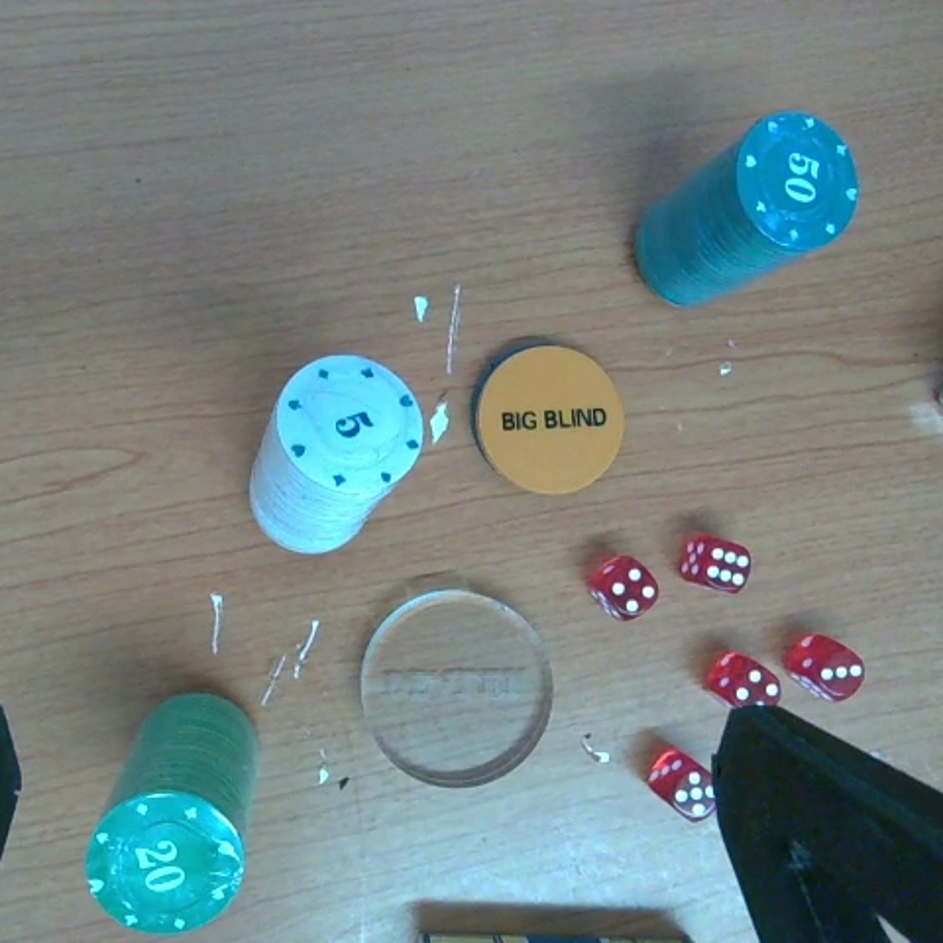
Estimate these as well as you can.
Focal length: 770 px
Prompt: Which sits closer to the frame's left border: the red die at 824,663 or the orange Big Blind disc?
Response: the orange Big Blind disc

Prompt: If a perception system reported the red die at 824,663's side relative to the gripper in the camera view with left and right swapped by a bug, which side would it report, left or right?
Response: left

